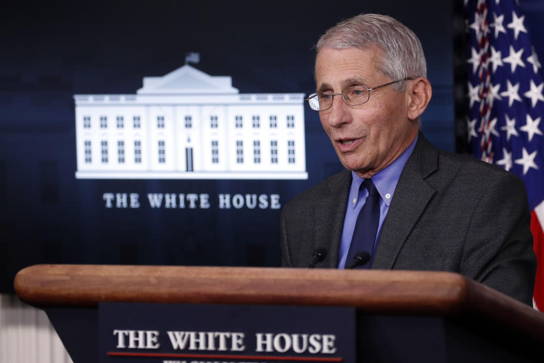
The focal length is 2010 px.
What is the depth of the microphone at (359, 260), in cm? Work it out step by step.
Edges: (345, 268), (370, 254)
Actual size across the view ≈ 4.2 cm
Size in pixels = √((370 - 345)² + (268 - 254)²) = 29 px
Distance from the camera = focal length × actual size / size in pixels = 2010 × 4.2 / 29 = 291.1 cm
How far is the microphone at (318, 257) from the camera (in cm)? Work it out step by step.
Edges: (322, 247), (314, 267)
Actual size across the view ≈ 3.4 cm
Size in pixels = √((322 - 314)² + (267 - 247)²) = 22 px
Distance from the camera = focal length × actual size / size in pixels = 2010 × 3.4 / 22 = 310.6 cm
